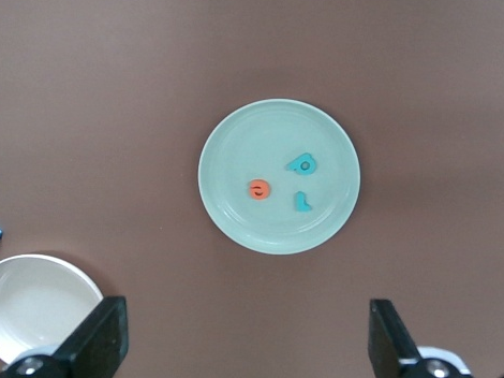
Prompt: Tell me the sideways offset of the blue plate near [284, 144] relative to the end effector.
Response: 21 mm right

Prompt: how far forward must the claw go to be level with the blue plate
Response: Approximately 366 mm

